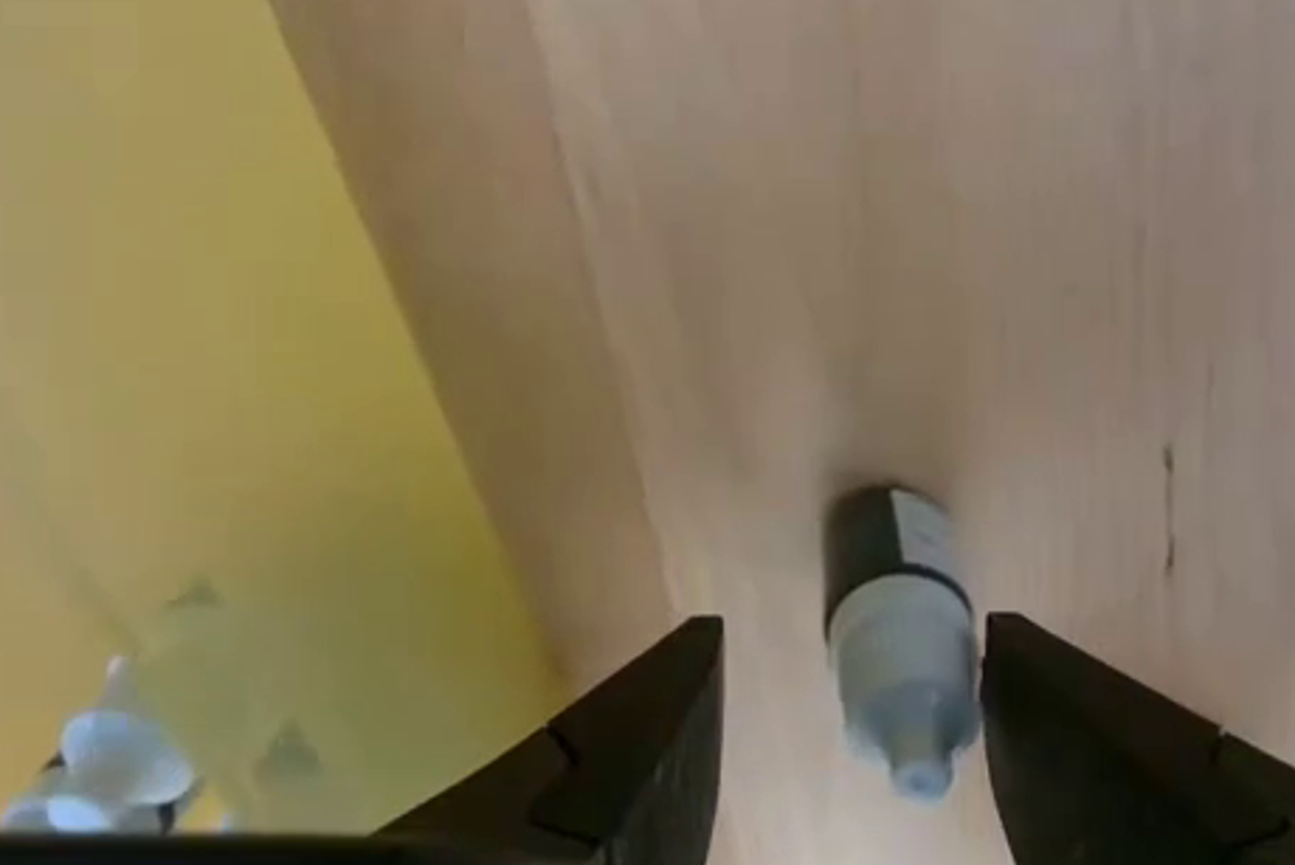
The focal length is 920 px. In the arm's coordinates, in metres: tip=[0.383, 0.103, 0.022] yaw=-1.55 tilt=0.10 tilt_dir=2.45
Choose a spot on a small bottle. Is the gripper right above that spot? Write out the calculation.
Small bottle: at (896, 598)
Going straight down, the gripper lands at: (860, 656)
Offset right in the picture ≈ 0.004 m
Offset up in the picture ≈ 0.007 m
Picture right, in the arm's axes = (cos(yaw), sin(yaw)) = (cos(-1.55), sin(-1.55)) = (0.021, -1.000)
Picture up, in the arm's axes = (-sin(yaw), cos(yaw)) = (1.000, 0.021)
Move = offset right × picture right + offset up × picture up = 0.004 × (0.021, -1.000) + 0.007 × (1.000, 0.021) = (0.007, -0.004) m
Goal = tip + move = (0.383, 0.103) + (0.007, -0.004) = (0.390, 0.099) m
Distance to move = √(0.007² + (-0.004)²) = 0.008 m
Lined up (within 0.02 m)? 0.008 < 0.02, so yes
